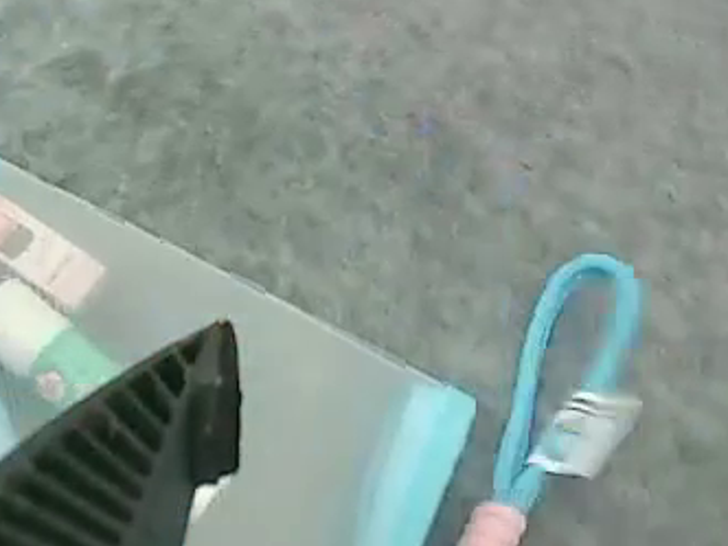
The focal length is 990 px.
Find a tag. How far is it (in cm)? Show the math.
Pixel: (590, 424)
Endpoints: (558, 414), (612, 451)
Size in the image = sqrt((612 - 558)^2 + (451 - 414)^2) = 65 px
Real size ≈ 2.0 cm
Depth = focal length * real size / size in the image = 990 * 2.0 / 65 = 30.5 cm
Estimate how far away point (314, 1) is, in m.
0.370
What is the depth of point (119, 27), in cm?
34.5
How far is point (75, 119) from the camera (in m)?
0.322
